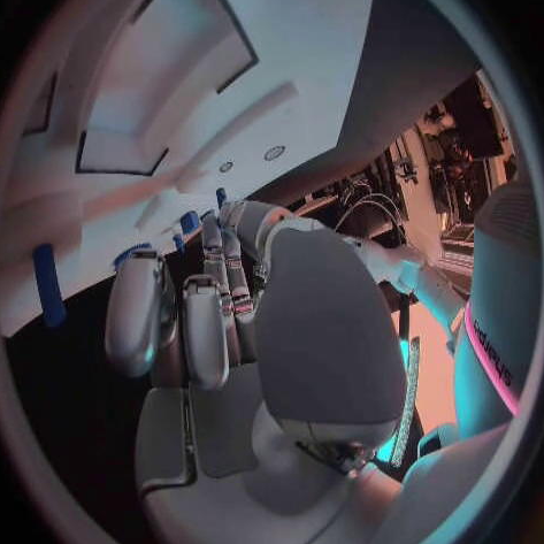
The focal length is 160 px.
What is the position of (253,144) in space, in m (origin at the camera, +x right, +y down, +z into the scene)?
(-0.015, -0.085, 0.111)

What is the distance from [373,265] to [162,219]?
1.588 feet

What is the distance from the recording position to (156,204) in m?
0.114

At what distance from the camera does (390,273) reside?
412 mm

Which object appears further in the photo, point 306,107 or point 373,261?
point 373,261

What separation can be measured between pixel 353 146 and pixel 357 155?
3.78 inches

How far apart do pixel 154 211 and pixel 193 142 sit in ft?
0.266

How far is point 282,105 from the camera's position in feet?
0.270

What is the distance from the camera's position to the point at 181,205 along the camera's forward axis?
0.144 m

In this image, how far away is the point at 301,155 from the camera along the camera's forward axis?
0.617 ft

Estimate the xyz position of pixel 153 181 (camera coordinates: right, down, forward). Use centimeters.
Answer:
(-8.7, -5.4, 8.6)

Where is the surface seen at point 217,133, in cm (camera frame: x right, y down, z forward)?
(-3.6, -7.4, 8.4)

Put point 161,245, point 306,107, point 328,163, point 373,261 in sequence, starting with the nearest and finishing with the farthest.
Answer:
point 306,107, point 161,245, point 328,163, point 373,261

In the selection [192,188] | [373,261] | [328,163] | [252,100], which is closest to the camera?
[252,100]

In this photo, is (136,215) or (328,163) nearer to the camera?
(136,215)

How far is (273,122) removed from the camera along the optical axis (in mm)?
96

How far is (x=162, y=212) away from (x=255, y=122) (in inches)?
4.67

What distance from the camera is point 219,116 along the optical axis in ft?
0.229

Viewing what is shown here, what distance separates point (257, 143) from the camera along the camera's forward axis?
0.112 m

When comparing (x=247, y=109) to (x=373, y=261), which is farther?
(x=373, y=261)

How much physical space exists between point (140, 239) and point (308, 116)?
0.729 feet

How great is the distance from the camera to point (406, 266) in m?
0.396

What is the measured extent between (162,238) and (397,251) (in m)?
0.623
